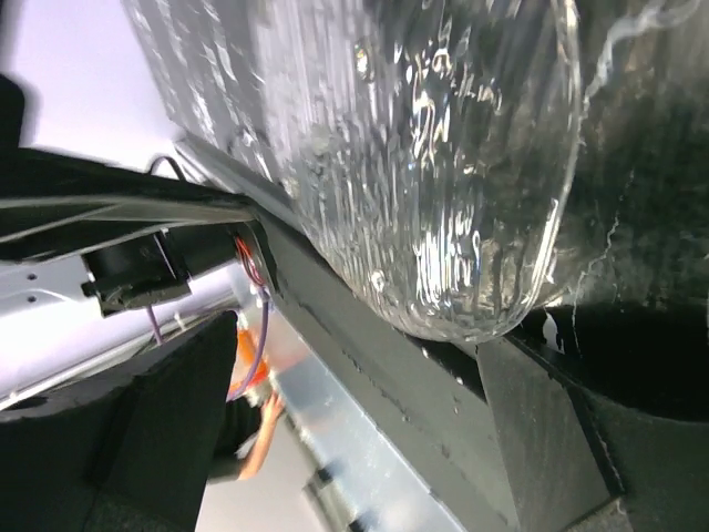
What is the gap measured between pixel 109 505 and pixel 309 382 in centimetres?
43.5

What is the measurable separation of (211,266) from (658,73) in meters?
0.415

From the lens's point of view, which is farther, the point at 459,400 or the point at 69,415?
the point at 459,400

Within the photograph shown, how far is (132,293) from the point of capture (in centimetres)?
38.3

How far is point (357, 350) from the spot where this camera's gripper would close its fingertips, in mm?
133

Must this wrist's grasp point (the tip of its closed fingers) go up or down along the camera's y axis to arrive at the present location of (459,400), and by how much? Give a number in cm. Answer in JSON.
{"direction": "down", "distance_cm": 3.6}

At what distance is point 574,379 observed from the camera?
0.089 meters

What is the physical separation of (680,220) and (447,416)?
5.72 inches

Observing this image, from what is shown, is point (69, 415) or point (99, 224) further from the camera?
point (99, 224)

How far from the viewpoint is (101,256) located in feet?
1.210

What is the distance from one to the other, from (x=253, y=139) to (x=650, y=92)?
25.5cm

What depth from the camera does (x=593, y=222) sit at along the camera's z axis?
93 millimetres

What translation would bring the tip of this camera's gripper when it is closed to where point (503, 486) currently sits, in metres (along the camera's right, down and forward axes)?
(0.062, 0.070, 0.030)

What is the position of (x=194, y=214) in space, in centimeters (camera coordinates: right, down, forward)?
(-5.0, -1.7, 13.2)

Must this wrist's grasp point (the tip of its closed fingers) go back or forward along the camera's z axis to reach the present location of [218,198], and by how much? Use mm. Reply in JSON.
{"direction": "back", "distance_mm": 20}

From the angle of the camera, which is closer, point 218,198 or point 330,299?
point 218,198

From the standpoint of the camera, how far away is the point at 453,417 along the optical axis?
0.638ft

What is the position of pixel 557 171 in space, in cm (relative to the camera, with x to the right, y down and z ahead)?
(4.0, -2.0, 8.6)

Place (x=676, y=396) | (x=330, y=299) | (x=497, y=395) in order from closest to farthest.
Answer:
1. (x=676, y=396)
2. (x=497, y=395)
3. (x=330, y=299)

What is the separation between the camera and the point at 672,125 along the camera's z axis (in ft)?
0.237

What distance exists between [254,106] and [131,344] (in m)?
0.603

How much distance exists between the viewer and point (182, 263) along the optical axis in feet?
1.352

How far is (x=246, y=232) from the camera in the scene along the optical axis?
0.412 m

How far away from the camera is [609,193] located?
87 mm

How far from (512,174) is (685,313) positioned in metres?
0.043

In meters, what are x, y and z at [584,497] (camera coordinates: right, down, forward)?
(0.041, 0.041, 0.078)

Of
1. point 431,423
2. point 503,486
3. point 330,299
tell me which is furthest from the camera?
point 330,299
